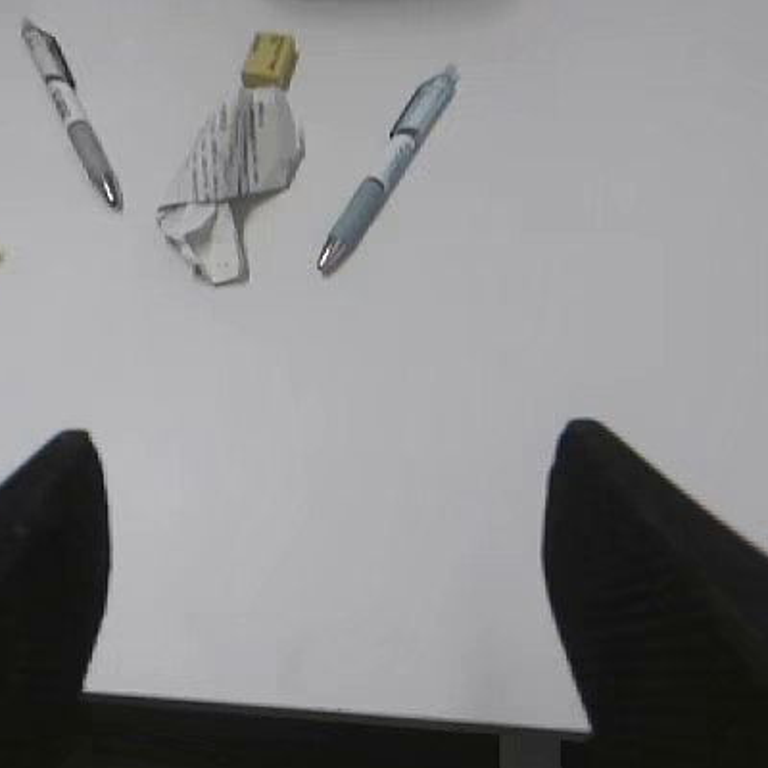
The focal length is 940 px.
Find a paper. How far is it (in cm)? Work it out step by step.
Location: (246, 154)
Endpoints: (190, 264), (276, 90)
Size in pixels = √((276 − 190)² + (264 − 90)²) = 194 px
True size ≈ 8.9 cm
Distance from the camera = focal length × true size / size in pixels = 940 × 8.9 / 194 = 43.1 cm
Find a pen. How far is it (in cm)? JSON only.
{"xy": [434, 96], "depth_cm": 46.4}
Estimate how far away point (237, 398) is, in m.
0.374
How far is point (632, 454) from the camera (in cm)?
10.9
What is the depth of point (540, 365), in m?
0.381
